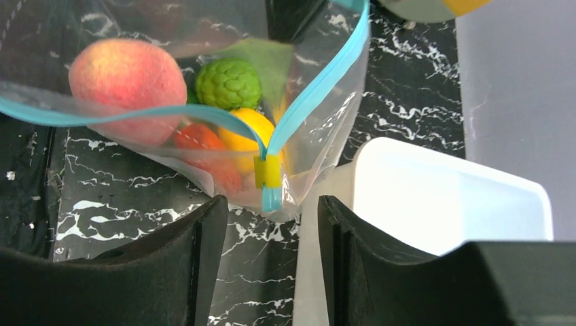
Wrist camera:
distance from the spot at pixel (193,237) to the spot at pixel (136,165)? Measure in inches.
10.6
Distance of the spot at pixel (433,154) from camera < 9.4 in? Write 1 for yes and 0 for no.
0
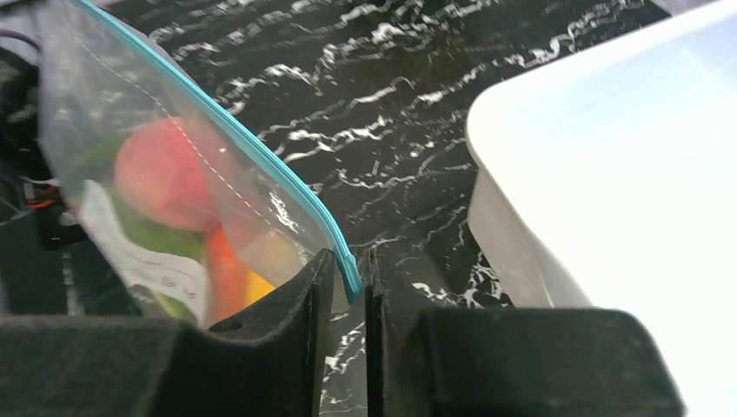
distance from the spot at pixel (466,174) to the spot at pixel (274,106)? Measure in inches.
9.2
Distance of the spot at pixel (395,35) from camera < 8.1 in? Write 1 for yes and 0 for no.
0
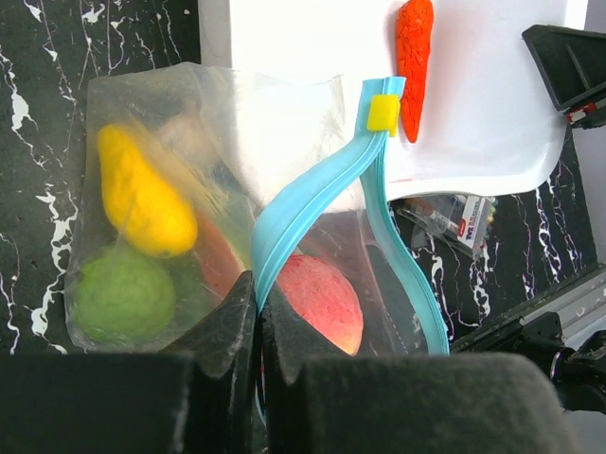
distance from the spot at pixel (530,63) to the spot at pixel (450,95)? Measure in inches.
3.1
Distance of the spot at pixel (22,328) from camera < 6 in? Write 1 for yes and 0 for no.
0
